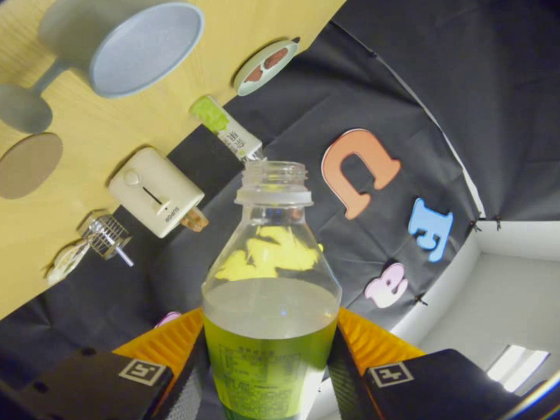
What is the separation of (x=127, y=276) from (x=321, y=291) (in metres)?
0.814

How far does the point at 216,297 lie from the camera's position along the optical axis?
0.322 ft

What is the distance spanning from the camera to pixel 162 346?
85 millimetres

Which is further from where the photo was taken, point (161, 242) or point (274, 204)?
point (161, 242)

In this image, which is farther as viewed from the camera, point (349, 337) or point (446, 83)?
point (446, 83)

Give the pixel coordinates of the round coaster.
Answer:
(28, 165)

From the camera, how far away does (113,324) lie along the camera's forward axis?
68.3 cm

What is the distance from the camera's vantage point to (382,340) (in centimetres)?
9.2

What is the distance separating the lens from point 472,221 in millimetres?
1159

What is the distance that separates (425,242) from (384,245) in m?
0.283

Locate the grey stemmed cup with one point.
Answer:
(120, 38)

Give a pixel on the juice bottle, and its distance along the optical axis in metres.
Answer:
(271, 293), 0.093 metres

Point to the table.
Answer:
(5, 232)

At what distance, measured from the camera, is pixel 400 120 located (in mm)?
842

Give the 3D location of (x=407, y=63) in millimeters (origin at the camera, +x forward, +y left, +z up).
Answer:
(684, -488, 630)

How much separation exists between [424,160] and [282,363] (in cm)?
109.4

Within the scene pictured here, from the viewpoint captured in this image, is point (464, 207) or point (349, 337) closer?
point (349, 337)

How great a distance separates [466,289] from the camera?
4.176 feet

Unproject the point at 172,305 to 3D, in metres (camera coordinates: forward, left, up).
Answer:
(0.755, 0.374, -0.386)

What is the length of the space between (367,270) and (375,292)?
0.159 metres

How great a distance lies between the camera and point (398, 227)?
96.9 cm
